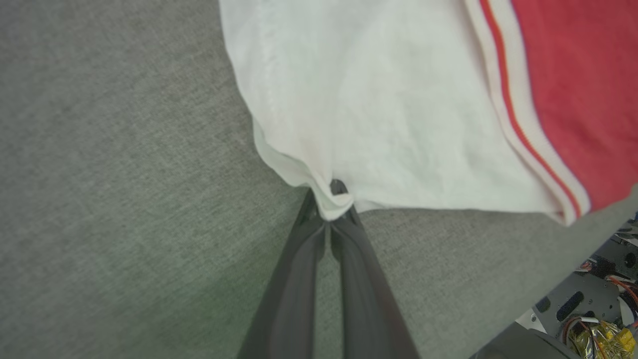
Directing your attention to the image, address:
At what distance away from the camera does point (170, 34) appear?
82mm

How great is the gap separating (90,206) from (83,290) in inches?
1.30

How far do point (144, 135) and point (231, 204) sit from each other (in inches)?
1.51

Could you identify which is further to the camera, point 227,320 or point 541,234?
point 541,234

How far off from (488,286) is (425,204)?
6.0 cm

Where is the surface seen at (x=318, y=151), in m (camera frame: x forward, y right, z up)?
(0.090, 0.000, 0.008)

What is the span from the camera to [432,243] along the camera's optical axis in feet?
0.35

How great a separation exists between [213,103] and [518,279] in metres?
0.16

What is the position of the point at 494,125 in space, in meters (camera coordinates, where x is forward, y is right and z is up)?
(0.098, 0.072, 0.019)

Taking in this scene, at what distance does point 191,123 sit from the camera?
8.6 centimetres

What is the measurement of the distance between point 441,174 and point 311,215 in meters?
0.06

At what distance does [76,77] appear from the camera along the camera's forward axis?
0.260 feet

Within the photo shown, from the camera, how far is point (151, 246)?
8.8cm

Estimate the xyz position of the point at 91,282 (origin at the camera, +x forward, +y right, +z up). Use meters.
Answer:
(0.086, -0.084, -0.041)

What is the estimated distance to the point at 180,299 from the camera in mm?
92

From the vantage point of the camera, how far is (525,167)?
10.0cm

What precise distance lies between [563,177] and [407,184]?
67 mm

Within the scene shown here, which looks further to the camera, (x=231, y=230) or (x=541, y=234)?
(x=541, y=234)

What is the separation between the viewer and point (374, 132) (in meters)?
0.09

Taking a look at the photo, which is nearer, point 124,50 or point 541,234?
point 124,50

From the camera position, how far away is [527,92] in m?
0.10
